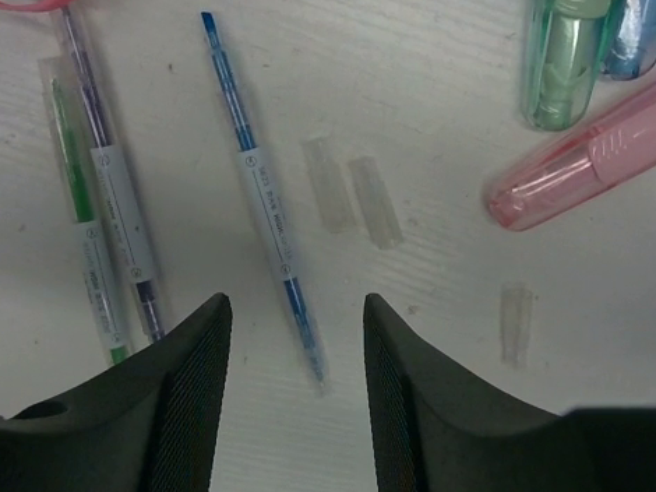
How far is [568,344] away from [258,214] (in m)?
0.14

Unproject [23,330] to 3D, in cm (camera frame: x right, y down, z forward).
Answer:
(-11.4, 3.1, 19.9)

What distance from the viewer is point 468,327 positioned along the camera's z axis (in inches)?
8.58

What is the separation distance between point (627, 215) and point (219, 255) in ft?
0.51

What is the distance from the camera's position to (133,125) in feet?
0.60

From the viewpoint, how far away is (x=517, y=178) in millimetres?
194

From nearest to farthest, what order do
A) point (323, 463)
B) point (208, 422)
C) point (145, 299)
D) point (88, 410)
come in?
point (88, 410)
point (208, 422)
point (145, 299)
point (323, 463)

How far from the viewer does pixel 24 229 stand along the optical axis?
18.9cm

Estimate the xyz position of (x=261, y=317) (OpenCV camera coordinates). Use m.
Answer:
(-0.025, 0.027, 0.208)

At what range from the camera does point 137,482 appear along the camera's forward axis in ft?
0.25

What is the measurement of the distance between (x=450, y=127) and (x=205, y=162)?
0.284 ft

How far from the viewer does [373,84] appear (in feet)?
0.61

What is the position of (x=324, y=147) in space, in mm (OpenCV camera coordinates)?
(-1, -34, 191)

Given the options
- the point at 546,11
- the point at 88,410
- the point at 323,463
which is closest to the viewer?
the point at 88,410

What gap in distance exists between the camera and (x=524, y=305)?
0.713ft

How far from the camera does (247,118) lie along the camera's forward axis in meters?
0.18

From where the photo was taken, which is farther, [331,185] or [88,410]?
[331,185]

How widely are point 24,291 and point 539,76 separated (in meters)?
0.20

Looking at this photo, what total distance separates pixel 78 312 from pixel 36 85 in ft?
0.27

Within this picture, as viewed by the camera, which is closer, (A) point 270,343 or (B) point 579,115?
(B) point 579,115

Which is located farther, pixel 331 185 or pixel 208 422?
pixel 331 185

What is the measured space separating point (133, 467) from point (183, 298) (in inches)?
5.18

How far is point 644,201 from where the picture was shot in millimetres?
209
